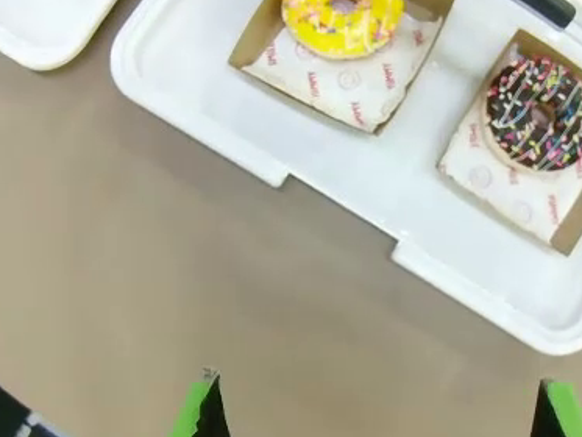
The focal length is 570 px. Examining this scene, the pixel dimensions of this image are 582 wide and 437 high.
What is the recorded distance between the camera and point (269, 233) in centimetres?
44.1

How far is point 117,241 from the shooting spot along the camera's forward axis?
0.444m

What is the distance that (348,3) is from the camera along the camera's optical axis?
437mm

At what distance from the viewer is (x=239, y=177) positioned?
1.458ft

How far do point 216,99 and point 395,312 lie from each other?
0.220 metres

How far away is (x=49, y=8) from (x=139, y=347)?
0.996 feet

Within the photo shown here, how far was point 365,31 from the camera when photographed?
0.411 m

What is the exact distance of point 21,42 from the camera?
0.432 metres

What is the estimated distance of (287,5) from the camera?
0.417 m

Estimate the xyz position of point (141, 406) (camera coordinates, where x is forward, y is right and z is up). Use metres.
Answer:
(0.435, -0.125, -0.152)

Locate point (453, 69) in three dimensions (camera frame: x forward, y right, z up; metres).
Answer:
(0.439, 0.131, 0.123)

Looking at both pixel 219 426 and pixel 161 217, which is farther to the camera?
pixel 161 217

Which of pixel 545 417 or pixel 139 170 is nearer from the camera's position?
pixel 545 417

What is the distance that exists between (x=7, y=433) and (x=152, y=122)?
1.317ft

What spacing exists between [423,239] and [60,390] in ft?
1.071

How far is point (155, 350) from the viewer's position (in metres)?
0.438

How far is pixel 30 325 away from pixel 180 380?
0.457ft

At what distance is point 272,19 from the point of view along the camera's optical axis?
435 mm

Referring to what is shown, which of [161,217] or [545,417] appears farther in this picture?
[161,217]

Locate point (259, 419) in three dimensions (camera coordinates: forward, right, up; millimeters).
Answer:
(432, -27, -159)

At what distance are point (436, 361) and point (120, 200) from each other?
11.22 inches
